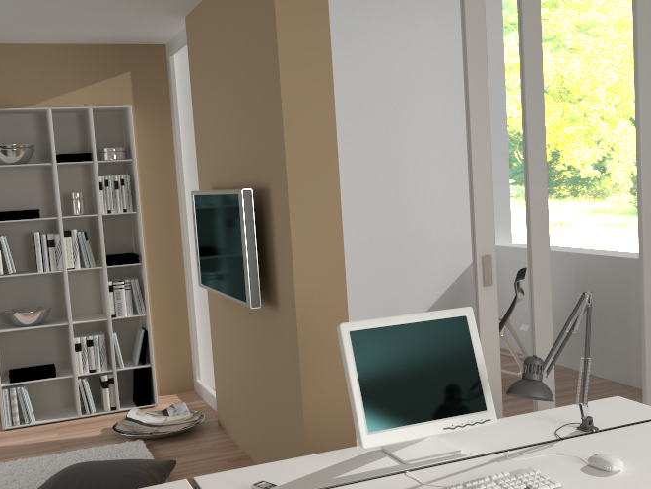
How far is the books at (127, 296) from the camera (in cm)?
625.6
